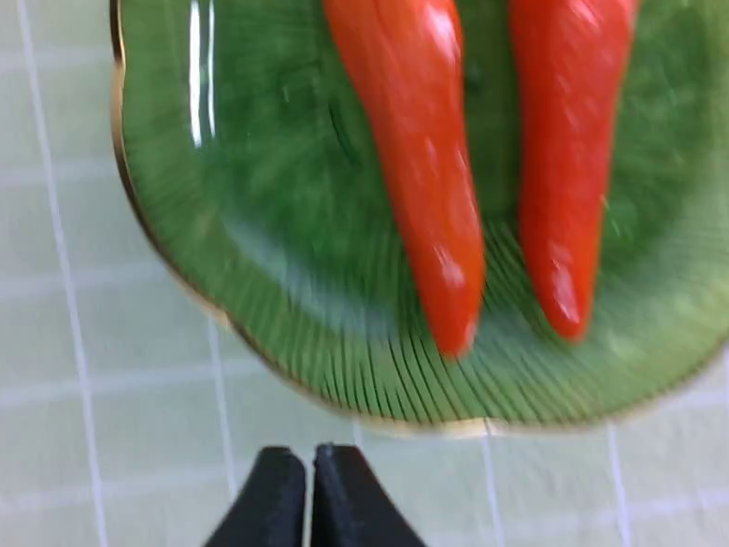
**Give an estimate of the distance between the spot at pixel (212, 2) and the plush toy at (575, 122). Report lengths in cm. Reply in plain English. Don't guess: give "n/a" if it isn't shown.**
n/a

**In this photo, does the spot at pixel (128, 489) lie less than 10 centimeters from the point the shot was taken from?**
No

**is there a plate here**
Yes

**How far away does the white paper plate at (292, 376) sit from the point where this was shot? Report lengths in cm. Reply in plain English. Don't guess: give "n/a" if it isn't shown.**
n/a

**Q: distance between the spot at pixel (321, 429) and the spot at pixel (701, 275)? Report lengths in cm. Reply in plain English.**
Roughly 14.8 centimeters in a straight line.

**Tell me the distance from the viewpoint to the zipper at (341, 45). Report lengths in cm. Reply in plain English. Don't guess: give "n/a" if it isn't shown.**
n/a

